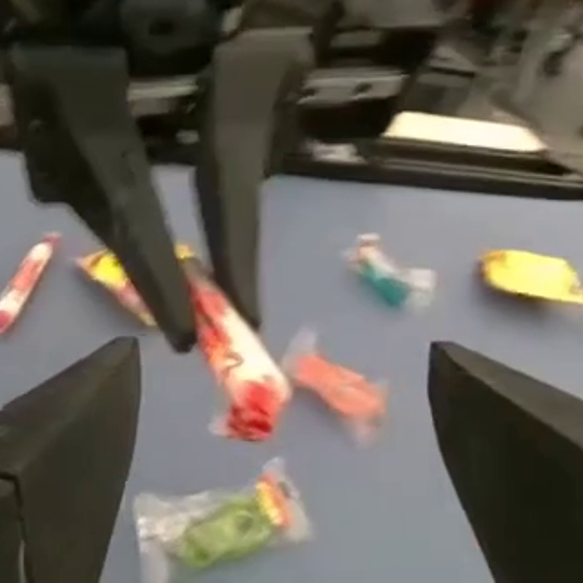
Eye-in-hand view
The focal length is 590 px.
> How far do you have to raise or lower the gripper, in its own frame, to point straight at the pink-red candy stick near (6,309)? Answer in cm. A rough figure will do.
Down 9cm.
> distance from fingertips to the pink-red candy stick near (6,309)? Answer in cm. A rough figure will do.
26cm.
